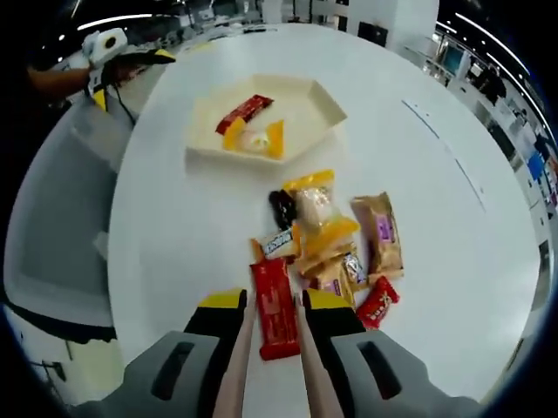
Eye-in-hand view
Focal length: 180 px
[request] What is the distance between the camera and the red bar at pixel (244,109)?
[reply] It's roughly 23.0 centimetres from the lens.
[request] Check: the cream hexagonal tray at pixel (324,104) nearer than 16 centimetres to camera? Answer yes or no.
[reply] No.
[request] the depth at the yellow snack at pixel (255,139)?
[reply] 19.5 centimetres from the camera.
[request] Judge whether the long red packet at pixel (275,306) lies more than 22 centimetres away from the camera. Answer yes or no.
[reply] No.
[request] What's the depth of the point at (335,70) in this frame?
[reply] Around 34.7 centimetres.
